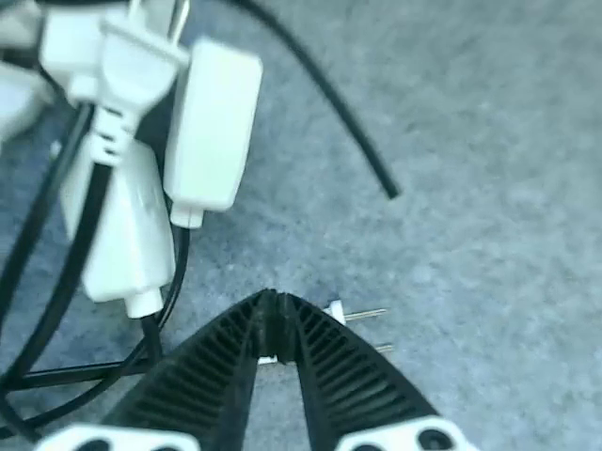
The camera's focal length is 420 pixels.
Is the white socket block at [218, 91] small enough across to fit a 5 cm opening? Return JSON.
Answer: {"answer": true}
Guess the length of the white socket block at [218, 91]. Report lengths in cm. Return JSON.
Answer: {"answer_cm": 5.4}
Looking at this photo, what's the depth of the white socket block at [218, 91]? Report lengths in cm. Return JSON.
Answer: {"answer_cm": 11.9}
